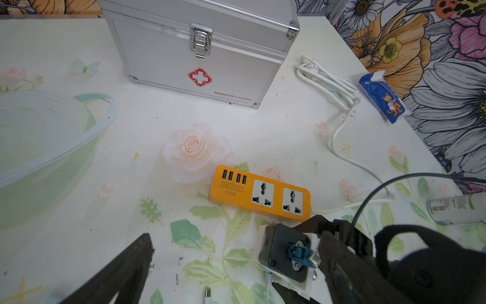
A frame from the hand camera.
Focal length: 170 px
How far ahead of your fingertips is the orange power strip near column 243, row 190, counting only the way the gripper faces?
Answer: Approximately 13.9cm.
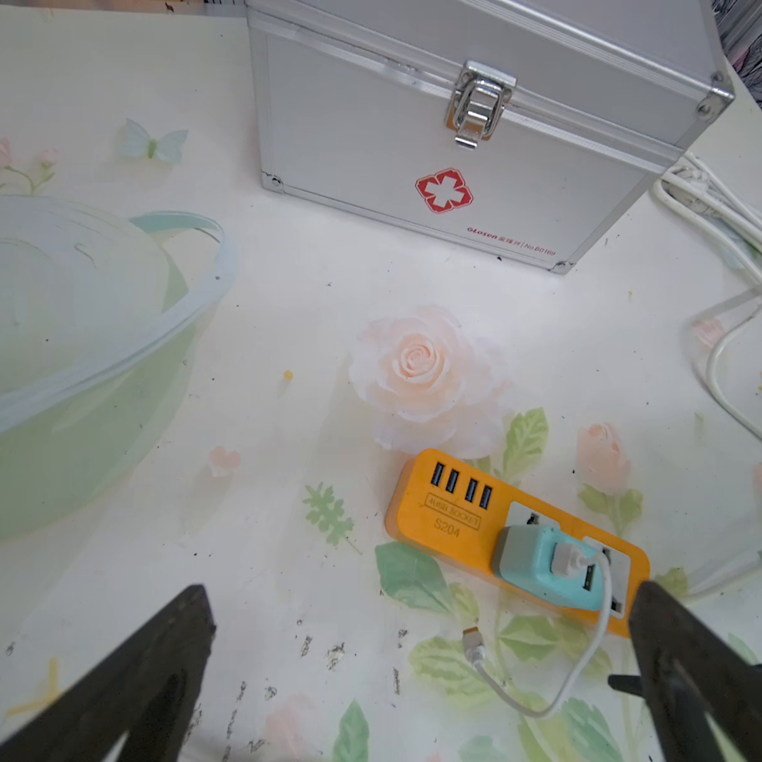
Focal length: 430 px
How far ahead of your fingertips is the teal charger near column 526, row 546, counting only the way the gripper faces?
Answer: Approximately 8.9cm.
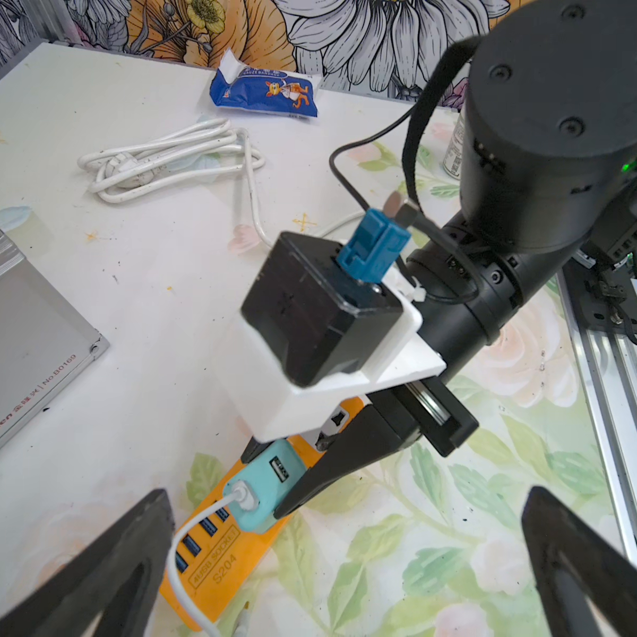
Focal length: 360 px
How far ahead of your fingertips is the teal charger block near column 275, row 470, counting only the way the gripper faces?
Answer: Approximately 6.5cm.
